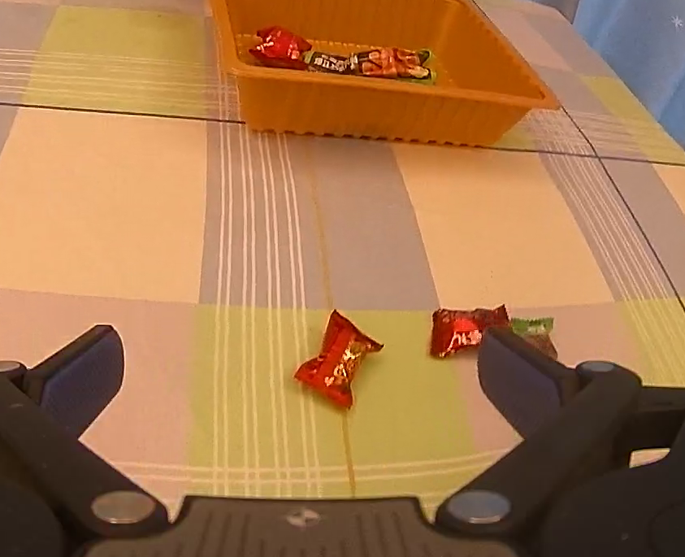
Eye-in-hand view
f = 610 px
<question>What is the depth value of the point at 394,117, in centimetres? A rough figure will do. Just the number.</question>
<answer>44</answer>
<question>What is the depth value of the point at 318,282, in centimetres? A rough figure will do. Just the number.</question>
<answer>36</answer>
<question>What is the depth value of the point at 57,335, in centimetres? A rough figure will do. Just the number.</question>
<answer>29</answer>
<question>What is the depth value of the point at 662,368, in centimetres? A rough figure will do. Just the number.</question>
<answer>38</answer>
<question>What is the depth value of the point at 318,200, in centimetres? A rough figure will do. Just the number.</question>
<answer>41</answer>
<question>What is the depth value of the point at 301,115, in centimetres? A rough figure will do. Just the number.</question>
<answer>42</answer>
